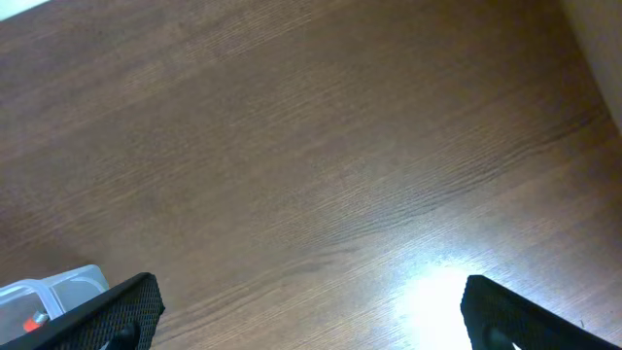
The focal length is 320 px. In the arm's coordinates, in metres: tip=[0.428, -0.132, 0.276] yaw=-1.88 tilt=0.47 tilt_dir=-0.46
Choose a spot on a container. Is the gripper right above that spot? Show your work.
Container: pixel (24, 311)
Spot straight below the gripper: (290, 211)
Error right in the picture ≈ -0.302 m
Error up in the picture ≈ -0.115 m
Picture right, in the arm's axes = (cos(yaw), sin(yaw)) = (cos(-1.88), sin(-1.88)) = (-0.304, -0.953)
Picture up, in the arm's axes = (-sin(yaw), cos(yaw)) = (0.953, -0.304)
Move = error right * picture right + error up * picture up = -0.302 * (-0.304, -0.953) + (-0.115) * (0.953, -0.304) = (-0.018, 0.323) m
Goal = tip + move = (0.428, -0.132) + (-0.018, 0.323) = (0.410, 0.191) m
Distance to move = sqrt((-0.018)^2 + 0.323^2) = 0.324 m
Lined up (within 0.02 m)? 0.324 >= 0.02, so no
